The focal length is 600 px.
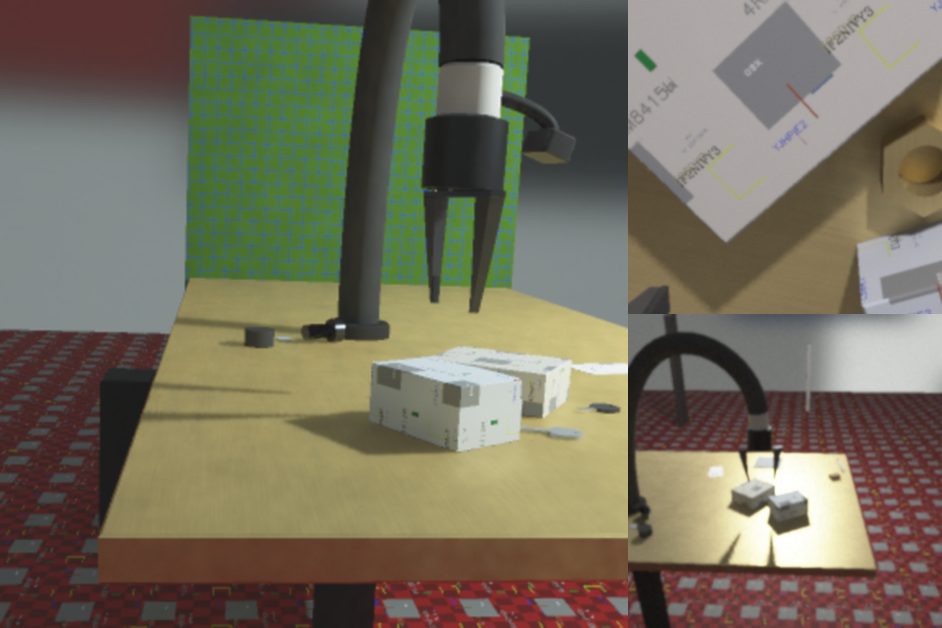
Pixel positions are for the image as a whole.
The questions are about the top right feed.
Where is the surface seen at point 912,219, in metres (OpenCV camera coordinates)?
(0.053, 0.026, 0.244)

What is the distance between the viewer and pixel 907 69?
188 mm

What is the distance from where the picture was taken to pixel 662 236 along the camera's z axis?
256 mm

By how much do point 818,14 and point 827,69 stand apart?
0.056 feet

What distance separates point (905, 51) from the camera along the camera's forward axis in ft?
0.611

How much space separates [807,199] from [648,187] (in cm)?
6.6

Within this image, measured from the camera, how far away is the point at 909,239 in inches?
9.28

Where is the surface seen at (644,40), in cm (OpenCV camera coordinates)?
(-4.3, -3.6, 19.2)

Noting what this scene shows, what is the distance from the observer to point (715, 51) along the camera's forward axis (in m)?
0.191

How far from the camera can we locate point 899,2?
0.598 ft

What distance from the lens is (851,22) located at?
185mm

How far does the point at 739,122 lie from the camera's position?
0.647 ft
